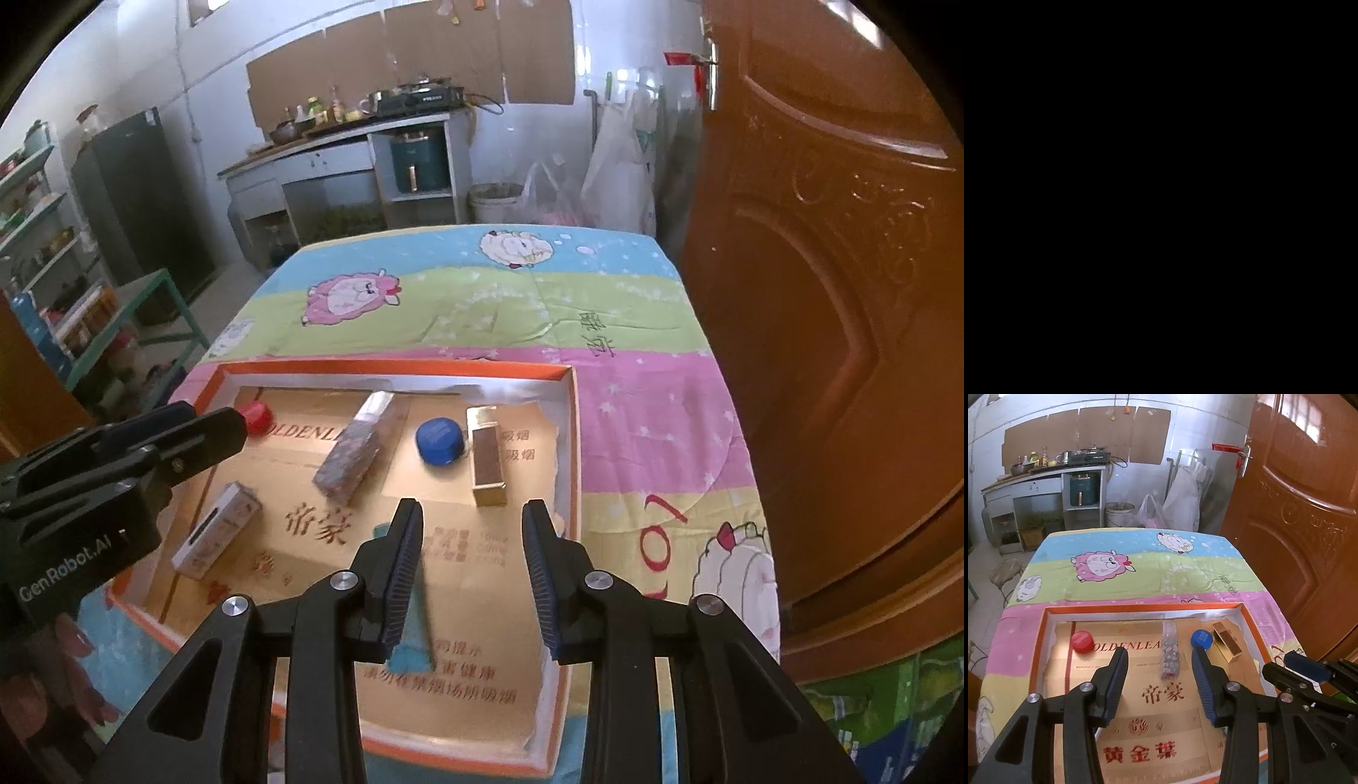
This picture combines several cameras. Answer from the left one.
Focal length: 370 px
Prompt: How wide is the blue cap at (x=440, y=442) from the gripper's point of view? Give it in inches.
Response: 1.2 inches

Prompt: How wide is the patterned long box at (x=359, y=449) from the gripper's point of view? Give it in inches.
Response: 1.0 inches

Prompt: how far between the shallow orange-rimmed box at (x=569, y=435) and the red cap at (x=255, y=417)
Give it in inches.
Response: 9.1 inches

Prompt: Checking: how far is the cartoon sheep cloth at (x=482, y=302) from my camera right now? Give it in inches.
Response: 13.4 inches

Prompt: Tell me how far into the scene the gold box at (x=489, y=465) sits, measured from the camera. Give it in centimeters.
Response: 20.1 centimeters

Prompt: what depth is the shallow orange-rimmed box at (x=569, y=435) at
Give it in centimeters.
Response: 21.0 centimeters

